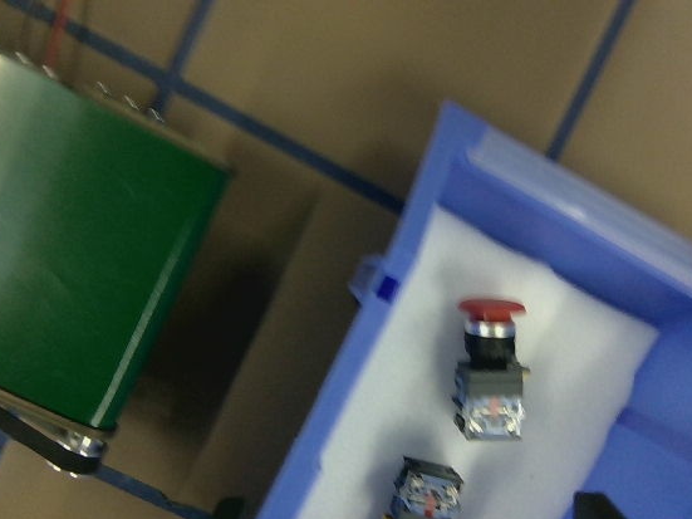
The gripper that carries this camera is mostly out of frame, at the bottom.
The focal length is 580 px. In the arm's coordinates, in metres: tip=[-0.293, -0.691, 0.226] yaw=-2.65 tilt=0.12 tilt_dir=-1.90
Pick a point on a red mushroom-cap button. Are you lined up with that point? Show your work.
Red mushroom-cap button: at (481, 308)
Spot straight below the gripper: (358, 389)
Gap right in the picture ~ 0.069 m
Gap up in the picture ~ 0.051 m
Picture right, in the arm's axes = (cos(yaw), sin(yaw)) = (cos(-2.65), sin(-2.65)) = (-0.882, -0.472)
Picture up, in the arm's axes = (-sin(yaw), cos(yaw)) = (0.472, -0.882)
Move = gap right * picture right + gap up * picture up = 0.069 * (-0.882, -0.472) + 0.051 * (0.472, -0.882) = (-0.037, -0.078) m
New position = tip + move = (-0.293, -0.691) + (-0.037, -0.078) = (-0.330, -0.769) m
Distance to move = sqrt((-0.037)**2 + (-0.078)**2) = 0.086 m
Lined up (within 0.02 m)? 0.086 >= 0.02, so no
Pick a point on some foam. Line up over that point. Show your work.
Foam: at (584, 348)
Spot straight below the gripper: (358, 389)
Gap right in the picture ~ 0.148 m
Gap up in the picture ~ 0.023 m
Picture right, in the arm's axes = (cos(yaw), sin(yaw)) = (cos(-2.65), sin(-2.65)) = (-0.882, -0.472)
Picture up, in the arm's axes = (-sin(yaw), cos(yaw)) = (0.472, -0.882)
Move = gap right * picture right + gap up * picture up = 0.148 * (-0.882, -0.472) + 0.023 * (0.472, -0.882) = (-0.120, -0.090) m
New position = tip + move = (-0.293, -0.691) + (-0.120, -0.090) = (-0.413, -0.781) m
Distance to move = sqrt((-0.120)**2 + (-0.090)**2) = 0.150 m
Already lined up (within 0.02 m)? 0.150 >= 0.02, so no
